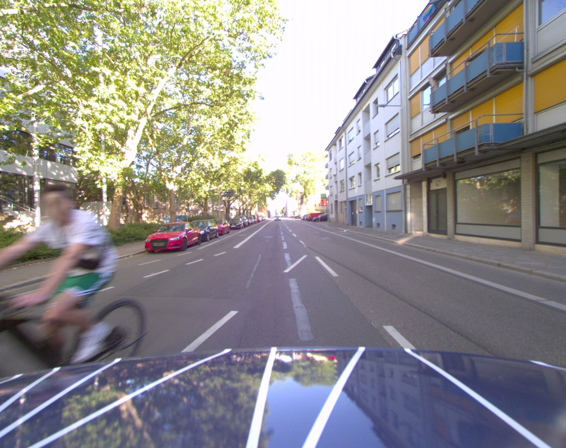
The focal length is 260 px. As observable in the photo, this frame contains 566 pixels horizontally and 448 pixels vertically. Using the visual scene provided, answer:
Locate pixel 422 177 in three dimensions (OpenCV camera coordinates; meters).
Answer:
(8.28, -2.77, 15.71)

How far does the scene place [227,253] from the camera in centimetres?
1174

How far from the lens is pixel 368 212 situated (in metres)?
26.4

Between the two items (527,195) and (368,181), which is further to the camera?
(368,181)

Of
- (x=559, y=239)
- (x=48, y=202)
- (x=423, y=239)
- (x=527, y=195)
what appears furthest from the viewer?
(x=48, y=202)

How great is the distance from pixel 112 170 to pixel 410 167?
17.3 metres

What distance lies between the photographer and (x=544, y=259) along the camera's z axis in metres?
8.43

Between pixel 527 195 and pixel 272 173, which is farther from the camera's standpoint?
pixel 272 173

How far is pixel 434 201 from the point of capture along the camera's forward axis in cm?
1489

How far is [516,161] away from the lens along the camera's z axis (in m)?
9.79

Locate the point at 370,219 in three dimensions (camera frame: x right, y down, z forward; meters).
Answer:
(8.73, -0.51, 26.40)

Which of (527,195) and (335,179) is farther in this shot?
(335,179)

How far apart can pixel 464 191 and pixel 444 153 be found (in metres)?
2.87

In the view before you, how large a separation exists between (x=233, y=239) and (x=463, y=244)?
13714 millimetres

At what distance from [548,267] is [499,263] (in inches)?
41.8

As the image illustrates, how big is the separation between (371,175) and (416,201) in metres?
9.68

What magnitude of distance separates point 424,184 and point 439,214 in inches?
83.1

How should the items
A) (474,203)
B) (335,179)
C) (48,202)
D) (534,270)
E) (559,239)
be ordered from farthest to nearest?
(335,179) > (48,202) > (474,203) > (559,239) > (534,270)

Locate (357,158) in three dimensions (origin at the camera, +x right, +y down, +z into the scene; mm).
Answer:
(8033, -7111, 28253)

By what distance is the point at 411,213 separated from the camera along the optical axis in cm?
1724

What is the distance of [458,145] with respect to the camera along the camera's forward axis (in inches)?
415

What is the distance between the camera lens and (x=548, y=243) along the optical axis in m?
8.78

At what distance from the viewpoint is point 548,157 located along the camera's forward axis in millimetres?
8660
